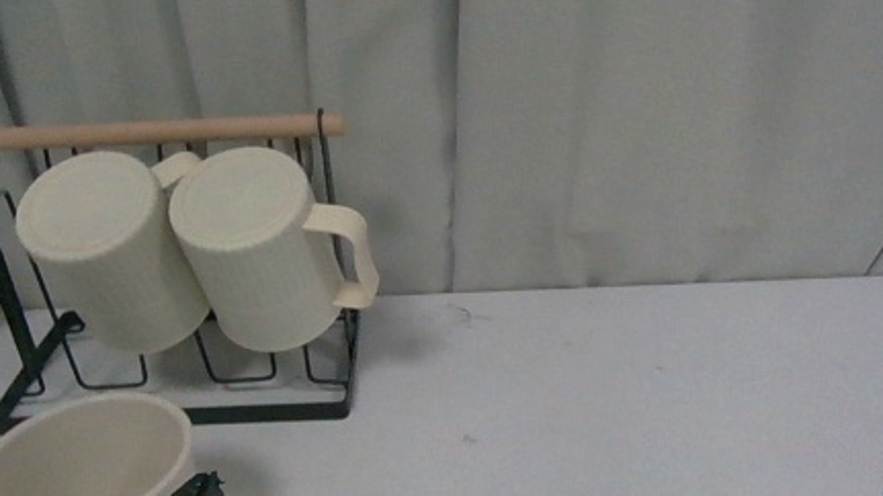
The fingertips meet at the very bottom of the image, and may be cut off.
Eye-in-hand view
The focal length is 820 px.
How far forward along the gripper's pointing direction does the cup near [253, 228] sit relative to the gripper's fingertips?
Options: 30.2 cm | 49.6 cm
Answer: 30.2 cm
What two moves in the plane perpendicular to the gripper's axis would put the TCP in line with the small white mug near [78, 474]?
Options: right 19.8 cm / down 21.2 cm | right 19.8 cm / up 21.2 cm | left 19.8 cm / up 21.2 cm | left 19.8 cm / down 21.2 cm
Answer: left 19.8 cm / down 21.2 cm
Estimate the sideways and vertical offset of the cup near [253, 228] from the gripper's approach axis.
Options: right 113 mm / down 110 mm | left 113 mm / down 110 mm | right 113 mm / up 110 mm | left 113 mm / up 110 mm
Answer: left 113 mm / down 110 mm
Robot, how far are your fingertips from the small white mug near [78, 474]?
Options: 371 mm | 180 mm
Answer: 371 mm
